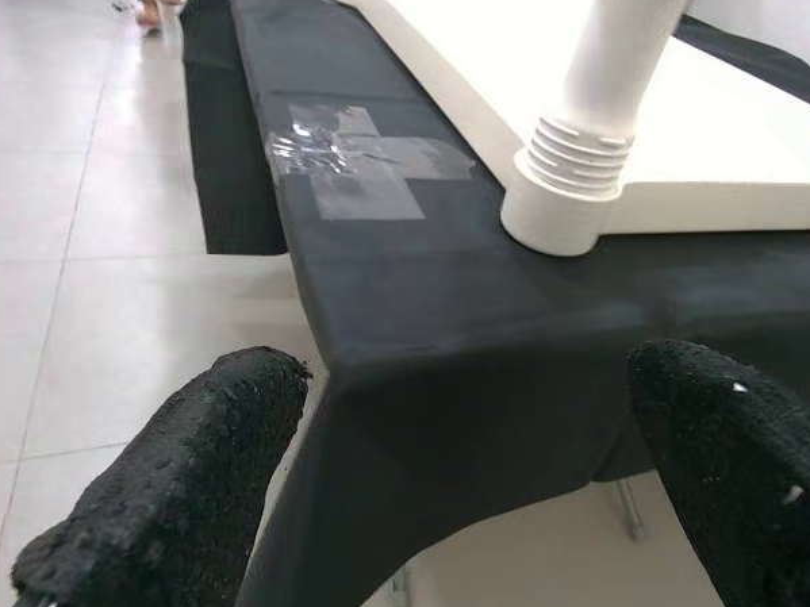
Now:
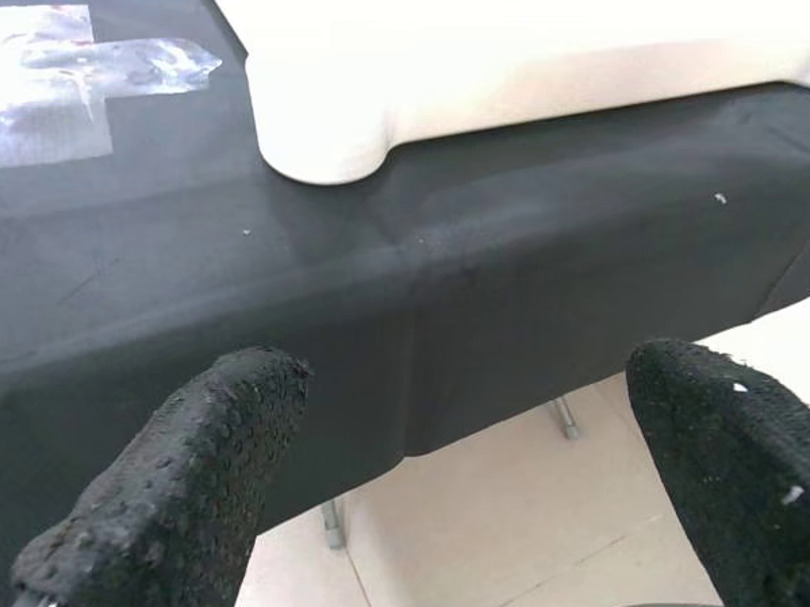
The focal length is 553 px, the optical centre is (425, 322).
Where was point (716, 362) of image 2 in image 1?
on the gripper
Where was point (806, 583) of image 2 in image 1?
on the gripper
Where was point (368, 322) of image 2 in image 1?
hidden
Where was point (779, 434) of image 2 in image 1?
on the gripper
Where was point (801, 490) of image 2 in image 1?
on the gripper
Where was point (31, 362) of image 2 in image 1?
[403, 359]
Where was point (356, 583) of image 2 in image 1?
out of view
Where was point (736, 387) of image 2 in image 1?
on the gripper
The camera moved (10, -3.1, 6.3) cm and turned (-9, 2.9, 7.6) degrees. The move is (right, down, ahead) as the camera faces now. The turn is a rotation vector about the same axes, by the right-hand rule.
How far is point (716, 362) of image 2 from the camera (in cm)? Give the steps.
Match in image 1: it moves with the camera, so can't triangulate
Depth by eye ≈ 8.3 cm
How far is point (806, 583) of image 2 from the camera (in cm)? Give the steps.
Match in image 1: it moves with the camera, so can't triangulate
Depth by eye ≈ 6.0 cm
